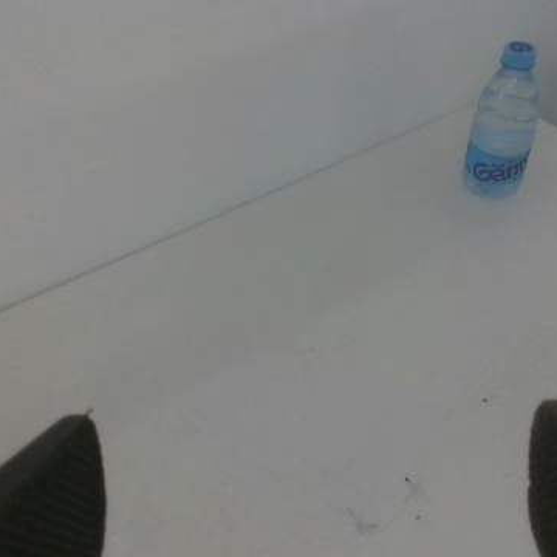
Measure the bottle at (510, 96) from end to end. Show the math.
True span ≈ 16.5 cm
Opposite edges: (485, 197), (525, 43)
Span in the image = sqrt((525 - 485)^2 + (197 - 43)^2) = 159 px
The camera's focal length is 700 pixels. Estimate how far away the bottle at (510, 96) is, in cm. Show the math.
Depth = focal length * true span / span in the image = 700 * 16.5 / 159 = 72.6 cm
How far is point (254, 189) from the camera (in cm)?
78.5
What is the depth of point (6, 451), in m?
0.574
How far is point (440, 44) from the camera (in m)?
0.812
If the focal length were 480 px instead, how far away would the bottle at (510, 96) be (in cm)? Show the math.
Depth = focal length * true span / span in the image = 480 * 16.5 / 159 = 49.8 cm
